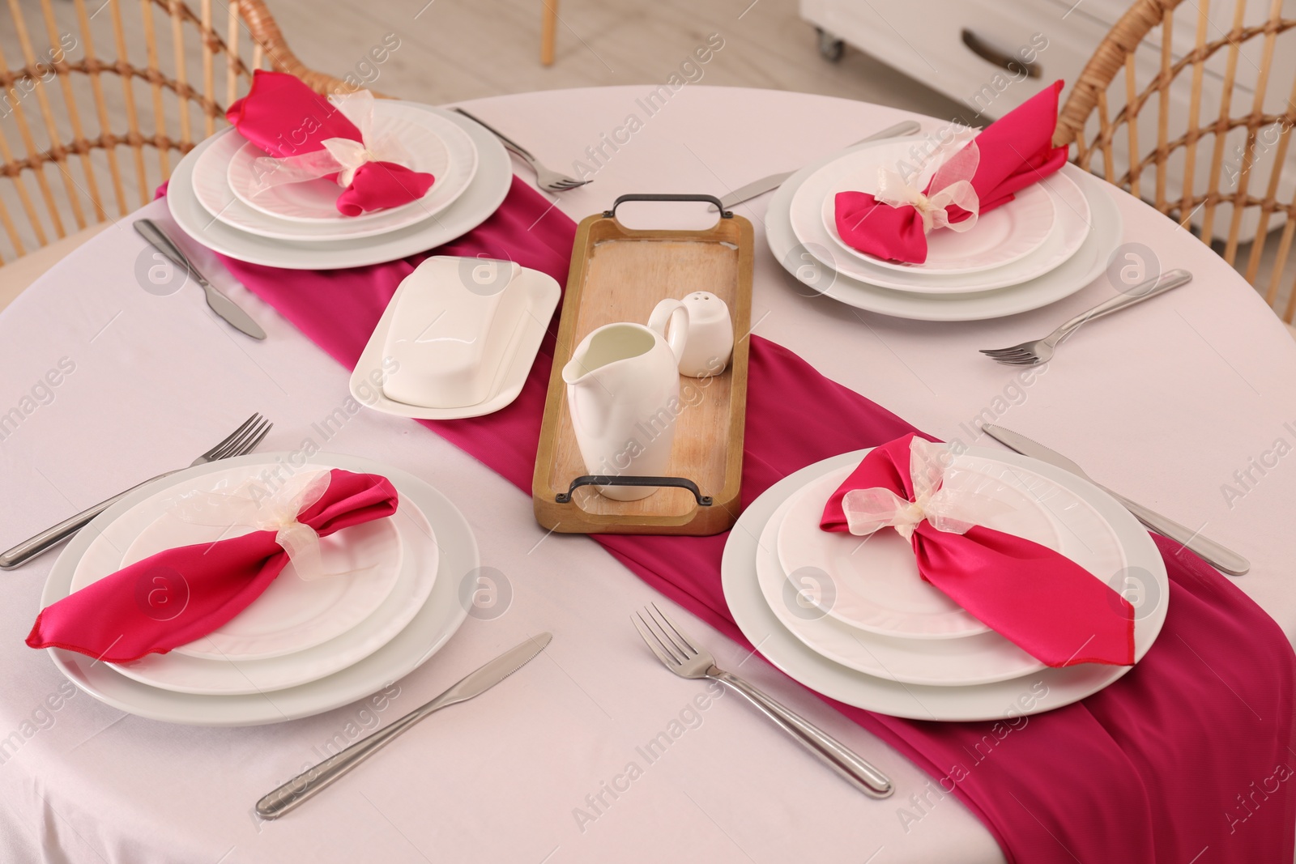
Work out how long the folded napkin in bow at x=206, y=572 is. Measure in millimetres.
236 mm.
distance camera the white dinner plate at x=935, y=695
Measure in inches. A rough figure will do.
39 in.
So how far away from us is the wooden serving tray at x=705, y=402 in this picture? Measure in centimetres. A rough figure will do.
124 cm.
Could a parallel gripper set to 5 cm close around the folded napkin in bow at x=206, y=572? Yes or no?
No.
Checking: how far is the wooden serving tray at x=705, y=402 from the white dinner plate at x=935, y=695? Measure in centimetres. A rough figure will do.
32 cm.
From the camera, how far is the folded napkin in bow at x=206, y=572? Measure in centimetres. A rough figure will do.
103 cm.
